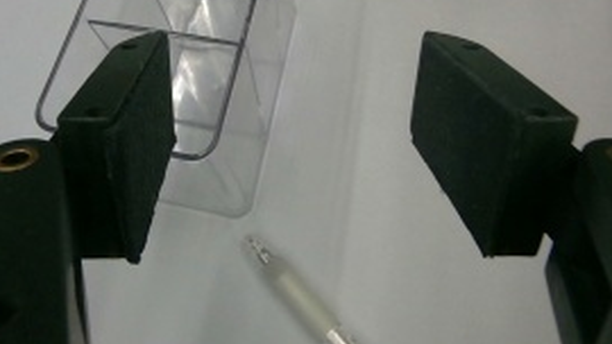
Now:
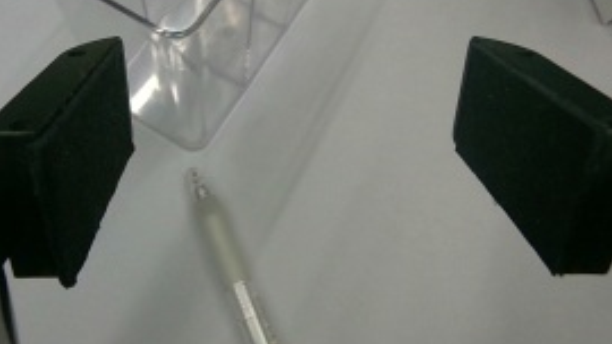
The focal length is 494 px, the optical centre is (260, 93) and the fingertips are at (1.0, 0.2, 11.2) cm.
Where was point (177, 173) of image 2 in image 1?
[234, 243]
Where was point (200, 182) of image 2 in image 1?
[259, 246]
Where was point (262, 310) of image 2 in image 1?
out of view
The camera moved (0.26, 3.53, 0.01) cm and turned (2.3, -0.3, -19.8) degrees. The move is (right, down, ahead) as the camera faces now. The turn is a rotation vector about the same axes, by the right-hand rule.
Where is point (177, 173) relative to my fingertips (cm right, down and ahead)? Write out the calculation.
In image 1: (234, 243)
Lens distortion: small
Corrected for the turn = (234, 243) rotated by (-2.3, 0.3, 19.8) degrees = (183, 247)
Disparity in y = 247 - 173 = 74 px
Pixels from centre = 247 - 93 = 154 px
Depth = (focal length · move down - pixels from centre · move ahead) / disparity = (494 · 3.53 - 154 · 0.01) / 74 = (1743.82 - 1.54) / 74 = 1742.28 / 74 = 23.5 cm
Right of the camera = (x - centre x) · depth / focal length = (177 - 260) · 23.5 / 494 = -3.9 cm
Down from the camera = (y - centre y) · depth / focal length = (173 - 93) · 23.5 / 494 = 3.8 cm
Offset = (right, down, depth) - fingertips = (-3.9, 3.8, 23.5) - (1.0, 0.2, 11.2) = (-4.9, 3.6, 12.3) cm
If I closed now, would that point be between the fingertips? no
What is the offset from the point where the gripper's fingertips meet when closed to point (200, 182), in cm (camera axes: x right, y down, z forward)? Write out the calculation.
In image 1: (259, 246)
Lens distortion: small
Corrected for the turn = (259, 246) rotated by (-2.3, 0.3, 19.8) degrees = (206, 258)
Disparity in y = 258 - 182 = 76 px
Pixels from centre = 258 - 93 = 165 px
Depth = (focal length · move down - pixels from centre · move ahead) / disparity = (494 · 3.53 - 165 · 0.01) / 76 = (1743.82 - 1.65) / 76 = 1742.17 / 76 = 22.9 cm
Right of the camera = (x - centre x) · depth / focal length = (200 - 260) · 22.9 / 494 = -2.8 cm
Down from the camera = (y - centre y) · depth / focal length = (182 - 93) · 22.9 / 494 = 4.1 cm
Offset = (right, down, depth) - fingertips = (-2.8, 4.1, 22.9) - (1.0, 0.2, 11.2) = (-3.8, 3.9, 11.7) cm
If I closed now, would that point be between the fingertips? no
